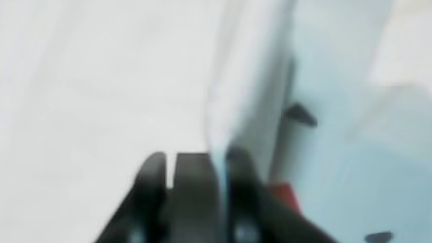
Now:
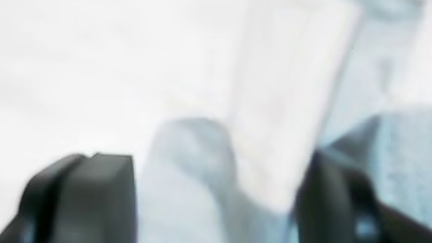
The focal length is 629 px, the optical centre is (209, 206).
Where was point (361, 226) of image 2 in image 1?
on the gripper
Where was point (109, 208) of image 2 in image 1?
on the gripper
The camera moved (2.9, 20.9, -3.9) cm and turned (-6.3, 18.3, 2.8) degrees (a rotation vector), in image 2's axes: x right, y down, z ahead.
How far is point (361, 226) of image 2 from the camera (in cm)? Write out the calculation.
Same point in image 1: it moves with the camera, so can't triangulate
Estimated depth ~ 8.7 cm
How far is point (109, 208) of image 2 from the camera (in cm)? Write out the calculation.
Same point in image 1: it moves with the camera, so can't triangulate
Estimated depth ~ 9.0 cm
